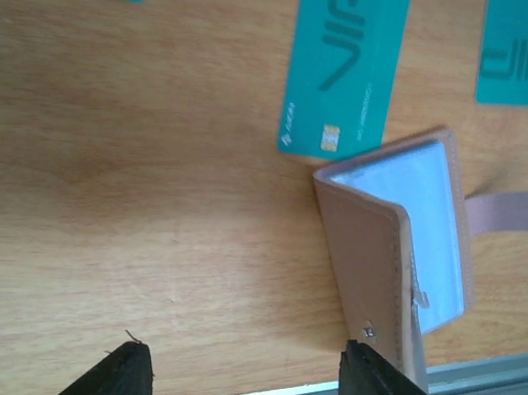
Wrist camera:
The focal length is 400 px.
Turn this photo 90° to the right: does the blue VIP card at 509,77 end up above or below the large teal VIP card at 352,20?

Below.

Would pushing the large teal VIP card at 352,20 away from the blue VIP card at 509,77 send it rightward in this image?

No.

